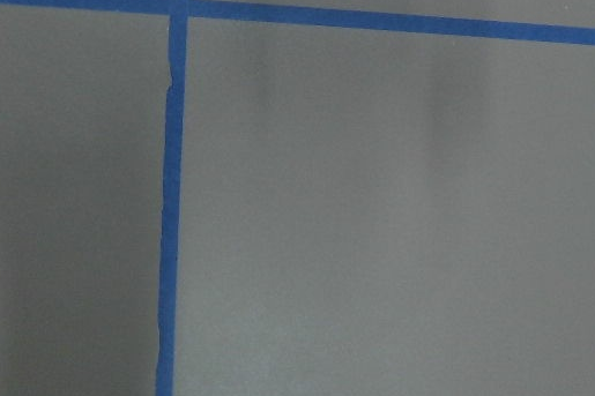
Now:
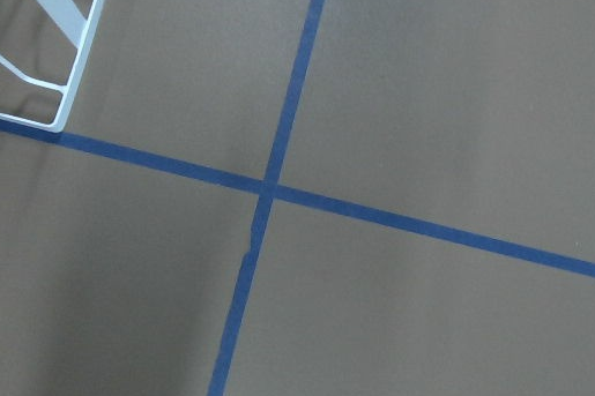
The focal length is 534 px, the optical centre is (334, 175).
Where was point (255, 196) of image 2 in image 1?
[166, 18]
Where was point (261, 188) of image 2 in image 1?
[170, 7]
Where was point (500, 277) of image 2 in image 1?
[473, 64]
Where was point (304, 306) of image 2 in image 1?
[249, 136]
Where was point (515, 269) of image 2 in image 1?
[490, 51]
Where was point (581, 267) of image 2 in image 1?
[569, 35]
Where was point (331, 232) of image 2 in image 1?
[264, 46]
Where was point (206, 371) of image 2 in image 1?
[154, 223]
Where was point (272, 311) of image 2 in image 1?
[213, 147]
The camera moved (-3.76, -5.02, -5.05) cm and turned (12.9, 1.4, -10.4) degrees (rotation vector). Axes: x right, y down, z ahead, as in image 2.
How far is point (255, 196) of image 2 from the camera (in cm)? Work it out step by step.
Match in image 1: (166, 18)
Lens distortion: small
Without the rotation = (166, 18) rotated by (-12.9, -1.4, 10.4) degrees = (179, 114)
Disparity in y = 114 - 196 = -82 px
Pixels from centre = 114 - 175 = -61 px
Depth = (focal length * move down - pixels from centre * move ahead) / disparity = (534 * (-5.02) - (-61) * (-5.05)) / (-82) = (-2680.68 - 308.05) / (-82) = -2988.73 / (-82) = 36.4 cm
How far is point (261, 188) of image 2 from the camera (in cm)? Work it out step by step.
Match in image 1: (170, 7)
Lens distortion: small
Without the rotation = (170, 7) rotated by (-12.9, -1.4, 10.4) degrees = (185, 105)
Disparity in y = 105 - 188 = -83 px
Pixels from centre = 105 - 175 = -70 px
Depth = (focal length * move down - pixels from centre * move ahead) / disparity = (534 * (-5.02) - (-70) * (-5.05)) / (-83) = (-2680.68 - 353.5) / (-83) = -3034.18 / (-83) = 36.6 cm
